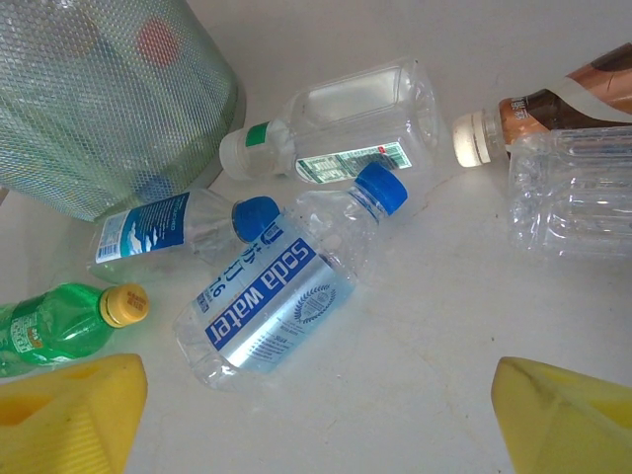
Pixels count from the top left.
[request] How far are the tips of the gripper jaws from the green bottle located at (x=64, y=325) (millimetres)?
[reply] 265
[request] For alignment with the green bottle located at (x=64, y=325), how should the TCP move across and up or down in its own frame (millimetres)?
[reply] left 186, down 112
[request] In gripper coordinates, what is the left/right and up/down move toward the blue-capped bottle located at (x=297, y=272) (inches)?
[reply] left 0.4, down 1.5
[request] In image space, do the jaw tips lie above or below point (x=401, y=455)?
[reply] above
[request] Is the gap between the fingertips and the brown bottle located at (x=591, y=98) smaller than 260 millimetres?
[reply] yep
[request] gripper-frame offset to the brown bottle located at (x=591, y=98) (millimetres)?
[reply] right 135, up 48, forward 134
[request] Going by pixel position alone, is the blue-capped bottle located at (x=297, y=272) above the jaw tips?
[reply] yep
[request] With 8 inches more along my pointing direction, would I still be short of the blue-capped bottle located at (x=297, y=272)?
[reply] nope
